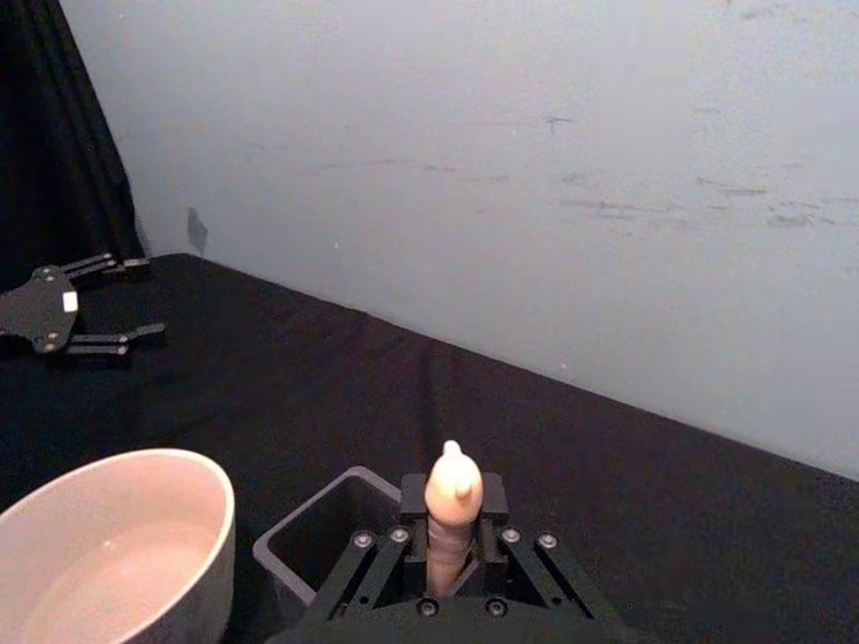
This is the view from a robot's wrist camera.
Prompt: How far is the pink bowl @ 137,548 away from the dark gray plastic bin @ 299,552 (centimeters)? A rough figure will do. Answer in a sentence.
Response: The pink bowl @ 137,548 and the dark gray plastic bin @ 299,552 sit about 17 cm from each other.

